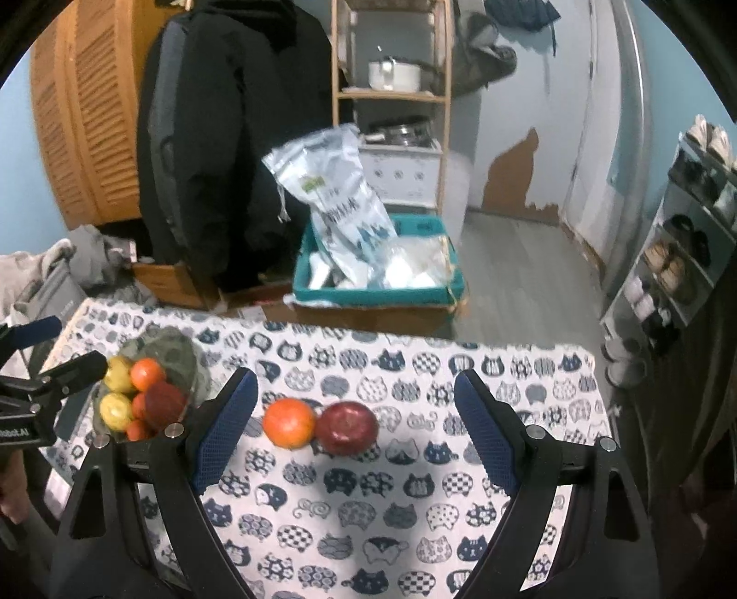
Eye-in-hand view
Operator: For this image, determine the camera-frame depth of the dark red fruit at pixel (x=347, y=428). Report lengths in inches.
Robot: roughly 11.6 inches
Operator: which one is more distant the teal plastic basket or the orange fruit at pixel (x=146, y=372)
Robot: the teal plastic basket
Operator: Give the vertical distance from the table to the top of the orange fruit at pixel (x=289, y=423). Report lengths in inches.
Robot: roughly 1.9 inches
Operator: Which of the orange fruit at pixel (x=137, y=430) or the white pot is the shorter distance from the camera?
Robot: the orange fruit
